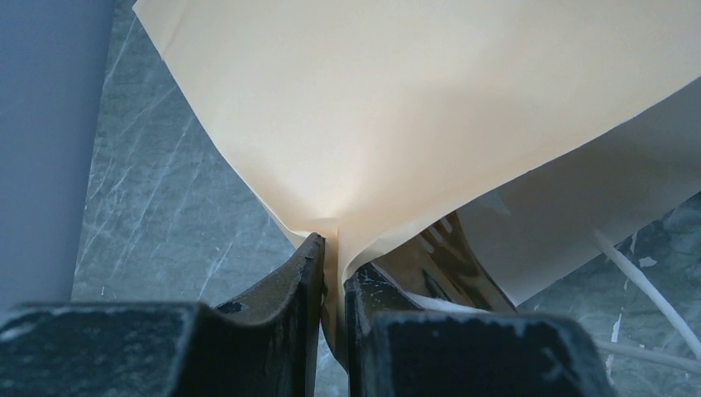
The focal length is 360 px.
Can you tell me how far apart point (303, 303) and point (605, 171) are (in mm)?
230

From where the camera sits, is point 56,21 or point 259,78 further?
point 56,21

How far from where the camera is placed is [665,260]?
22.3cm

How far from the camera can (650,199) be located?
22.4 cm

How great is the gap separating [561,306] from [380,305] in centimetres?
22.0

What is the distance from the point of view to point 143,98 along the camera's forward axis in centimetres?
37.0

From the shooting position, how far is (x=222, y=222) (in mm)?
333

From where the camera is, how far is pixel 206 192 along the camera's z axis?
34.1cm

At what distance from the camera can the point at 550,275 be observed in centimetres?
24.2

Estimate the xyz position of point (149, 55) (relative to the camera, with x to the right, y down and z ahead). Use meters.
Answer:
(-0.209, -0.151, 0.370)

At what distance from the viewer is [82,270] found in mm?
393

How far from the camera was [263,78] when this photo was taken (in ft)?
0.678

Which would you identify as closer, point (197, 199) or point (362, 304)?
point (362, 304)

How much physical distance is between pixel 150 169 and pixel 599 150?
0.389 m

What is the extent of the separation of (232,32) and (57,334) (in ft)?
0.726

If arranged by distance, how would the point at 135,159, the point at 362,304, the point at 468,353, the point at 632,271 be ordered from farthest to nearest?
1. the point at 135,159
2. the point at 632,271
3. the point at 362,304
4. the point at 468,353

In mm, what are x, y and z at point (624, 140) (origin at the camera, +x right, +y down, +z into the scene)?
(169, -37, 216)

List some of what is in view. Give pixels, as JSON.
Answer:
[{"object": "paper bag", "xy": [412, 107]}]
